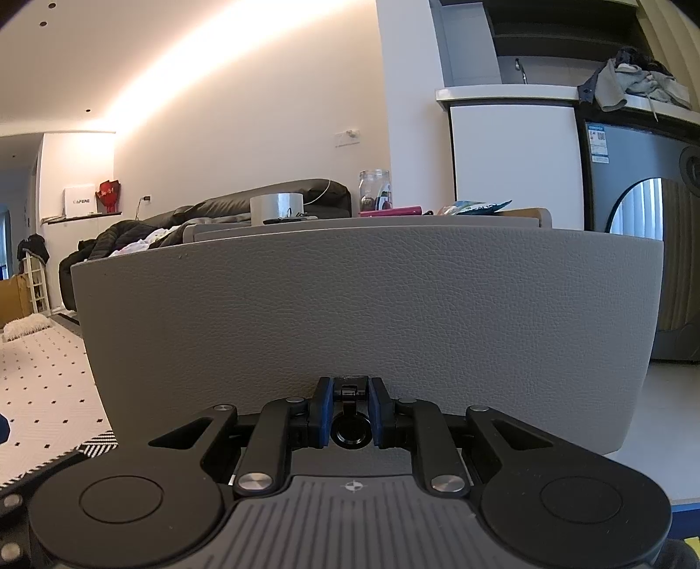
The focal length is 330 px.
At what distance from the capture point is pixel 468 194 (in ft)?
3.42

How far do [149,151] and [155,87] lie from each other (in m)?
0.80

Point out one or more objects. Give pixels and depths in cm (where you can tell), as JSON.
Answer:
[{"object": "grey tabletop", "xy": [350, 223]}, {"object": "grey garment", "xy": [629, 86]}, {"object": "crinkled blue-green packet", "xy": [476, 205], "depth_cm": 48.4}]

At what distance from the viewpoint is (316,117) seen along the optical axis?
1852 millimetres

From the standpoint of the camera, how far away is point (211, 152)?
234.2 cm

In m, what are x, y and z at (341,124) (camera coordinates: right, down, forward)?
(-0.060, -1.152, 1.797)

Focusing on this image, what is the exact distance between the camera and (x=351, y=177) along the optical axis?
6.101ft

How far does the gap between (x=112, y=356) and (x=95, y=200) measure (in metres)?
4.71

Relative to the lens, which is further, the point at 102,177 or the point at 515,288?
the point at 102,177

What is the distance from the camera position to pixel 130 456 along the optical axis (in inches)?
2.14

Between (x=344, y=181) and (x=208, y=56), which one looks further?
(x=208, y=56)

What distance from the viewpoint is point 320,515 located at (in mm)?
48

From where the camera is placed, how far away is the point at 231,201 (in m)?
1.96

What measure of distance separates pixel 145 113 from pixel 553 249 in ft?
13.84

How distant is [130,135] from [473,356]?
180.04 inches

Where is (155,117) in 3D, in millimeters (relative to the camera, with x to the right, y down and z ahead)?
(-2127, -2110, 2624)

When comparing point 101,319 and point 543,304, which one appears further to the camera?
point 101,319

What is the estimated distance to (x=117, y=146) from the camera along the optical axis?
10.419ft
